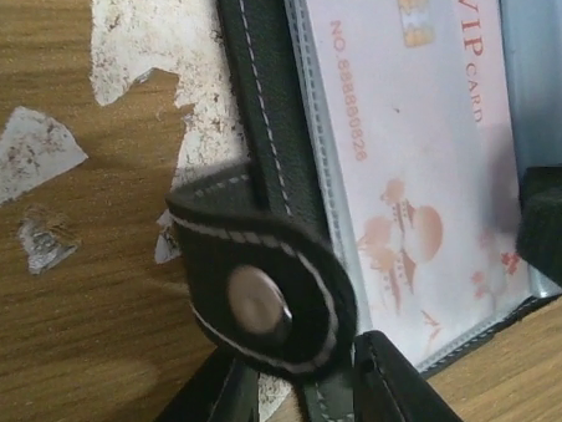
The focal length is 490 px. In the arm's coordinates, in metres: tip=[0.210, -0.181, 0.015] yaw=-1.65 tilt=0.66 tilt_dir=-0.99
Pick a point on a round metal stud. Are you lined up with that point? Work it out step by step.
Round metal stud: at (257, 304)
Going straight down, the gripper lands at: (284, 349)
Error right in the image ≈ -0.020 m
Error up in the image ≈ 0.020 m
Image right, in the arm's axes = (cos(yaw), sin(yaw)) = (cos(-1.65), sin(-1.65)) = (-0.079, -0.997)
Image up, in the arm's axes = (-sin(yaw), cos(yaw)) = (0.997, -0.079)
Move = error right × image right + error up × image up = -0.020 × (-0.079, -0.997) + 0.020 × (0.997, -0.079) = (0.022, 0.018) m
Target = tip + move = (0.210, -0.181) + (0.022, 0.018) = (0.232, -0.163) m
Distance to move = √(0.022² + 0.018²) = 0.028 m
Lined up (within 0.02 m)? 0.028 ≥ 0.02, so no
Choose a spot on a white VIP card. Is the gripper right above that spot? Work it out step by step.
White VIP card: at (412, 158)
Going straight down, the gripper lands at: (284, 349)
Error right in the image ≈ 0.026 m
Error up in the image ≈ 0.039 m
Image right, in the arm's axes = (cos(yaw), sin(yaw)) = (cos(-1.65), sin(-1.65)) = (-0.079, -0.997)
Image up, in the arm's axes = (-sin(yaw), cos(yaw)) = (0.997, -0.079)
Move = error right × image right + error up × image up = 0.026 × (-0.079, -0.997) + 0.039 × (0.997, -0.079) = (0.037, -0.029) m
Target = tip + move = (0.210, -0.181) + (0.037, -0.029) = (0.247, -0.210) m
Distance to move = √(0.037² + (-0.029)²) = 0.047 m
Lined up (within 0.02 m)? 0.047 ≥ 0.02, so no
